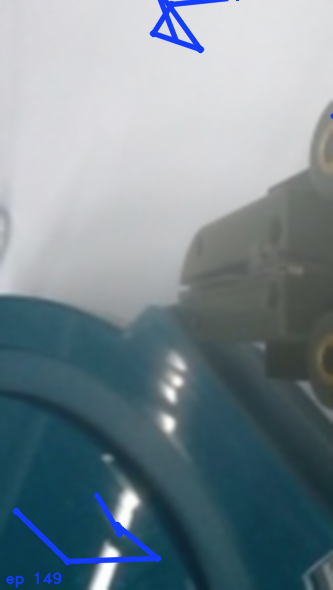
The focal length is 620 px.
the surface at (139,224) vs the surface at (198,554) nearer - The surface at (198,554)
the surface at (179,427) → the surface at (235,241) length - 3 cm
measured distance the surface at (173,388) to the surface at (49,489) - 3 cm
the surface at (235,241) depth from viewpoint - 9 cm
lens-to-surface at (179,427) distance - 9 cm
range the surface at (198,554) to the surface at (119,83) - 16 cm
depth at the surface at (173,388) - 9 cm
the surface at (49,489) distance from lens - 10 cm
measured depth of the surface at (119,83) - 20 cm
